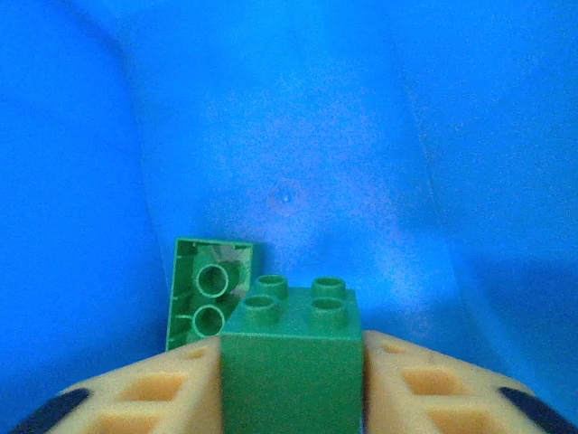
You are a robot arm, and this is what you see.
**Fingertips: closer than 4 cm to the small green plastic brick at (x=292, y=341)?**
Yes

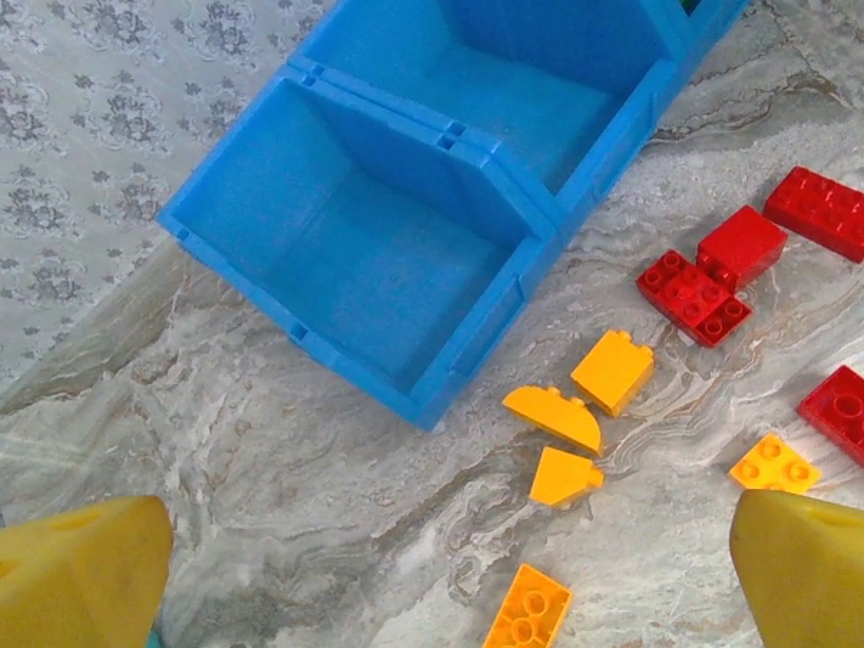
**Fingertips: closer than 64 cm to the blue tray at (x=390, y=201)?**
Yes

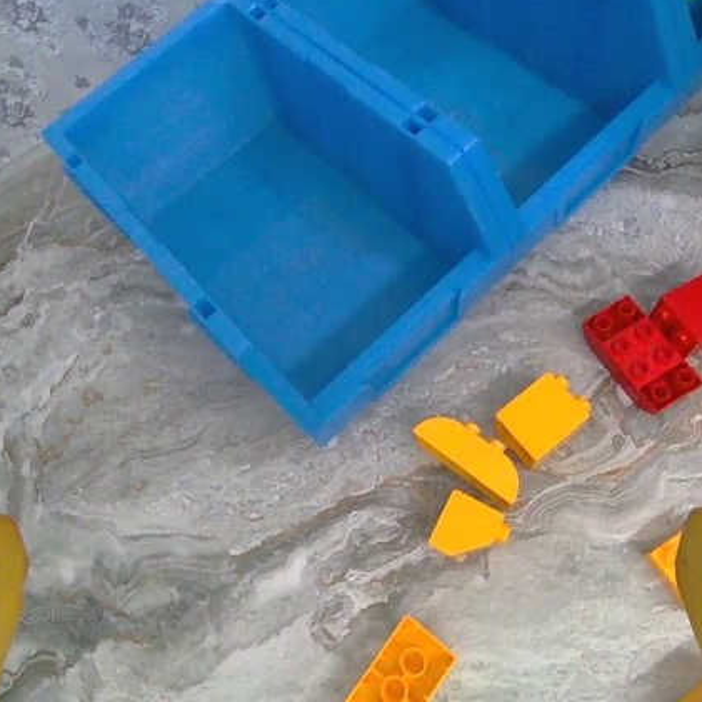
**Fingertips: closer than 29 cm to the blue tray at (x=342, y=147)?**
No

